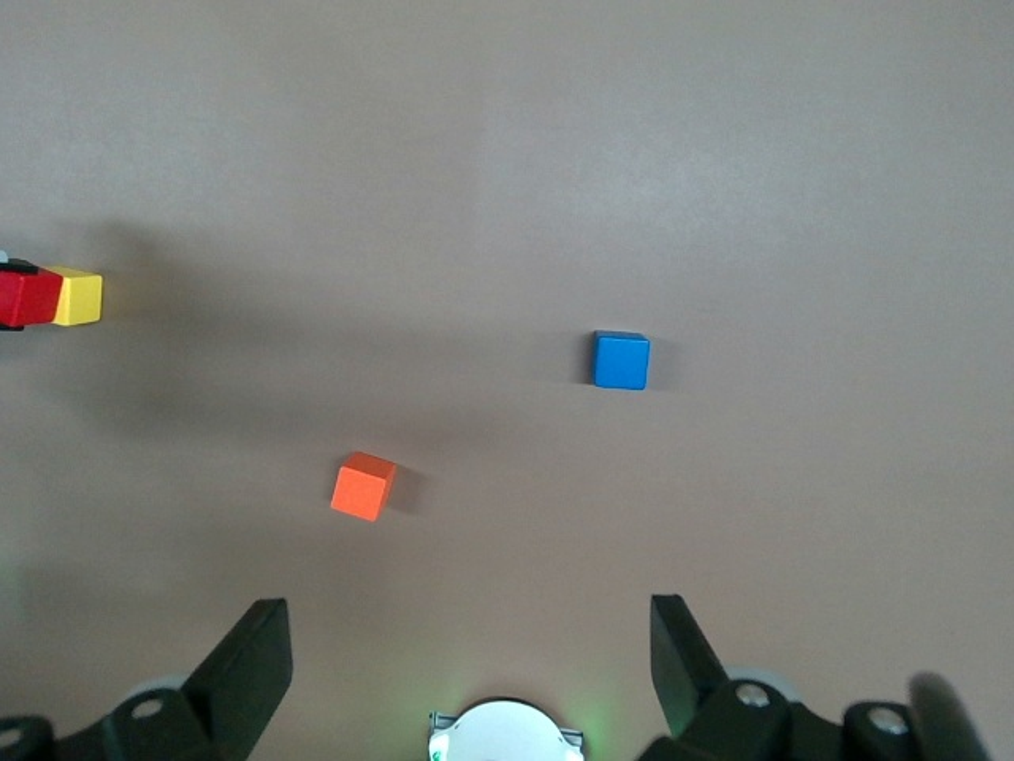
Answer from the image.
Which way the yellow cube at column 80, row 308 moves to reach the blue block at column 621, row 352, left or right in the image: right.
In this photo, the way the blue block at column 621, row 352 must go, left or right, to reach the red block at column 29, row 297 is left.
